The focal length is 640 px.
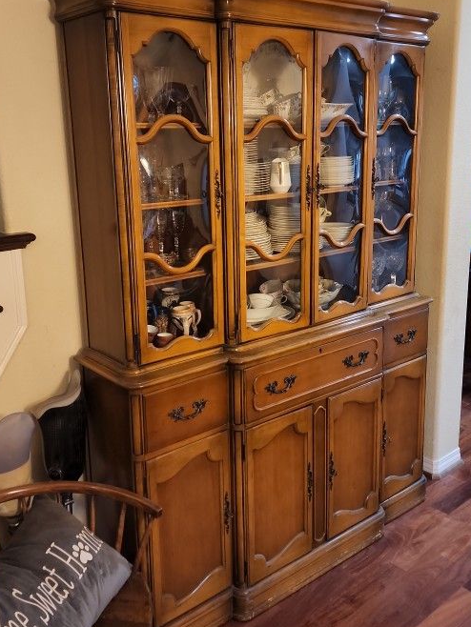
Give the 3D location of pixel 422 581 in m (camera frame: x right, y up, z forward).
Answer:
(0.68, -0.97, 2.36)

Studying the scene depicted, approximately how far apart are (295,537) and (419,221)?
1.42 metres

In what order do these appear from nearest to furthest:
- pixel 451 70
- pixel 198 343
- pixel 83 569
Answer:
pixel 83 569 → pixel 198 343 → pixel 451 70

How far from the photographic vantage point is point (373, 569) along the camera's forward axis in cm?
243

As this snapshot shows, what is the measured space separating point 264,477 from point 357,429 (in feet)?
1.55

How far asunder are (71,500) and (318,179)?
4.31ft

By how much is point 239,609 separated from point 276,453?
532 millimetres

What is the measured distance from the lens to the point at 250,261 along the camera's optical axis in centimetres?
205

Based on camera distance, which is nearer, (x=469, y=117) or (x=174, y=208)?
(x=174, y=208)

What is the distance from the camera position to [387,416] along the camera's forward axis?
2.58 meters

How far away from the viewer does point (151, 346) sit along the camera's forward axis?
6.11ft

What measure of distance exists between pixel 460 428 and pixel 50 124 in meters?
2.70

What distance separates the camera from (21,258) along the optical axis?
1877mm

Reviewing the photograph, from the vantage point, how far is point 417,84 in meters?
2.44

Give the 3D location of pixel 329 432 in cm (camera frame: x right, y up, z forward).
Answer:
(34, -42, 231)

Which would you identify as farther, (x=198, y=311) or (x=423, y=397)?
(x=423, y=397)

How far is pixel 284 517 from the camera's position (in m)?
2.24

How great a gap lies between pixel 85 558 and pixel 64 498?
377 millimetres

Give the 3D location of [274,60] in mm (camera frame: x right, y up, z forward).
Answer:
(122, 801, 1968)

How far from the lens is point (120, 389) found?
6.06 feet

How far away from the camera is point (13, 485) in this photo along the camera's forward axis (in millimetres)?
1993

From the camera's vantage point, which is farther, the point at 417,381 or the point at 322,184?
the point at 417,381

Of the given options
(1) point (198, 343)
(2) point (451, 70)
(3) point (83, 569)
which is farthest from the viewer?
(2) point (451, 70)
